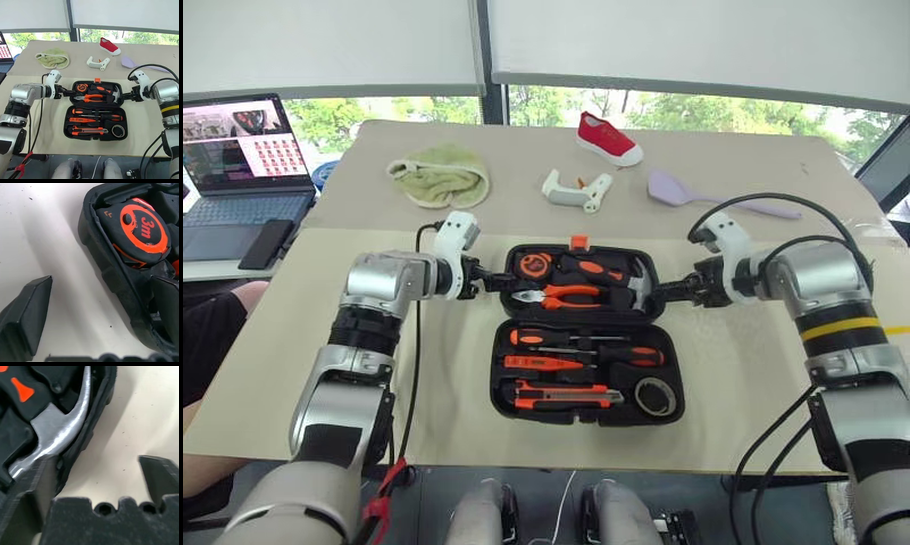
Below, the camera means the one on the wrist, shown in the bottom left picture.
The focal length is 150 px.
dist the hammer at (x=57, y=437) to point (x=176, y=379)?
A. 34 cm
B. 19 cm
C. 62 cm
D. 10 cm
D
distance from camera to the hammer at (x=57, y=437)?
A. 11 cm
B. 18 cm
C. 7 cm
A
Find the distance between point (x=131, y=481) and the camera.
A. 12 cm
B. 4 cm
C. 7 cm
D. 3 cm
A
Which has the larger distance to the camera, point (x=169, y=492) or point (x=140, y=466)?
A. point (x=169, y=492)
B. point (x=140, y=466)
B
